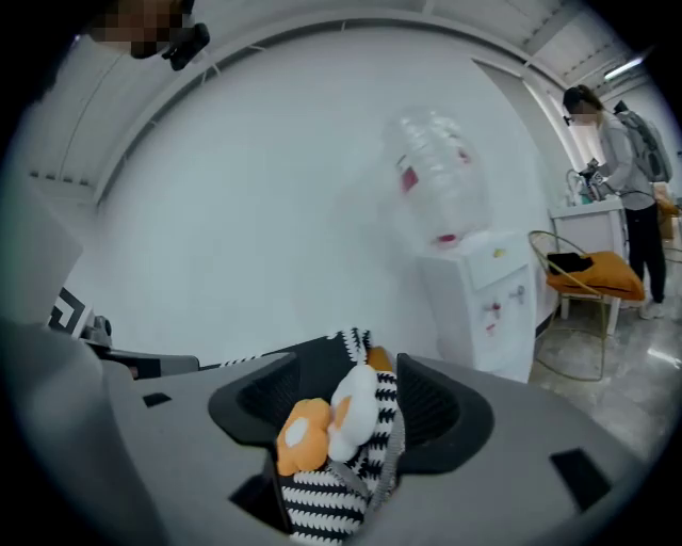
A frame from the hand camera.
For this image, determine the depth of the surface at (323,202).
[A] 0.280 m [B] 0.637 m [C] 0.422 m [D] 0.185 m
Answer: [B]
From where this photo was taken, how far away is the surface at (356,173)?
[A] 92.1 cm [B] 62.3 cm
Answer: [B]
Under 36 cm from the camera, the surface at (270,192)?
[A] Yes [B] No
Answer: [B]
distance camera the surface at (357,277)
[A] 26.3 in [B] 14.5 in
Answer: [A]
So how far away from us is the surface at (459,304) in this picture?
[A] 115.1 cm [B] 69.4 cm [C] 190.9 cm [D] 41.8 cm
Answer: [D]
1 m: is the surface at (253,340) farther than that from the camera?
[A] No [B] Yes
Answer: [A]
